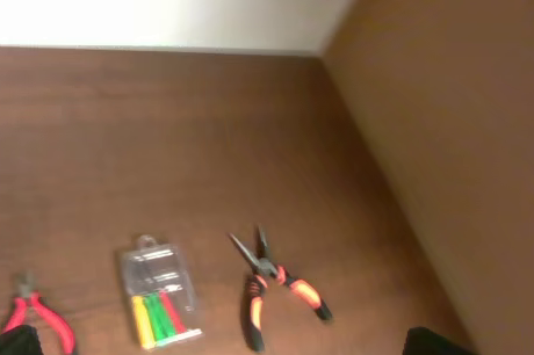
1. Which arrow key, left or right, moves a cursor on this image from the handle near (55, 320) toward the pliers near (266, 268)?
right
2. If a tracker's offset is estimated x minus true x (rightward positive), and it put the estimate on the pliers near (266, 268) when the truth was the handle near (55, 320), is the offset negative or positive?
positive
